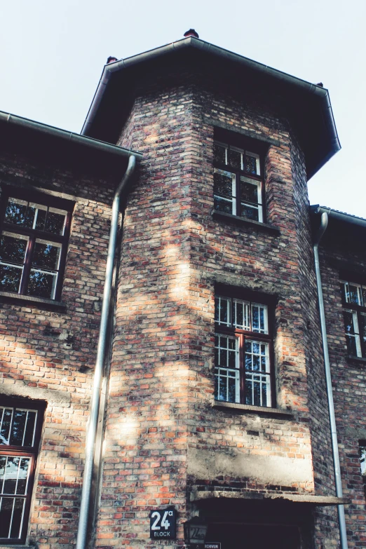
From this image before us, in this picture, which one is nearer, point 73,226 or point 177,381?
point 177,381

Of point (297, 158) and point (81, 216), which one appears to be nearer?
point (81, 216)

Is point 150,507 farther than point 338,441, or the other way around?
point 338,441

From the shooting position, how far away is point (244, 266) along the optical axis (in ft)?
28.0

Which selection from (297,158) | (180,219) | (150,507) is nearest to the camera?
(150,507)

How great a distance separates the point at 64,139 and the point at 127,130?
1.75 m

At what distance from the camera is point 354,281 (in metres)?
10.7

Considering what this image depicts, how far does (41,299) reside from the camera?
7.80 meters

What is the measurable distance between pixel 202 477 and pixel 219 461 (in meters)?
0.33

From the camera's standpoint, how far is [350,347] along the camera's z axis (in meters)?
10.0

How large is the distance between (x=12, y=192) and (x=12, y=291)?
66.8 inches

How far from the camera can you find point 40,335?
7637 mm

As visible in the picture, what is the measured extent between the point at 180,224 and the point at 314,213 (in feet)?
10.4

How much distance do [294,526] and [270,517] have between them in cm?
45

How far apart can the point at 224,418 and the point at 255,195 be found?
4.29 metres

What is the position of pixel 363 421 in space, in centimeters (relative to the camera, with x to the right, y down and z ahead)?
(313, 255, 907)

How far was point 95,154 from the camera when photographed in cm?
915

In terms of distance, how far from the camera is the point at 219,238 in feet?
28.0

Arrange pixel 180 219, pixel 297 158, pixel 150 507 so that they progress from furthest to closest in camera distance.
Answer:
pixel 297 158
pixel 180 219
pixel 150 507

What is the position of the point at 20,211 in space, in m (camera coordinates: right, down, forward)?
(-2.67, -1.04, 8.62)

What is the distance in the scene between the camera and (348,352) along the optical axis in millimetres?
9750

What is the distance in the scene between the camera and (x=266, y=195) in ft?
31.6

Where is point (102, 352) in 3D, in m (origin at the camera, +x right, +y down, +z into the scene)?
(-1.19, 1.14, 7.69)
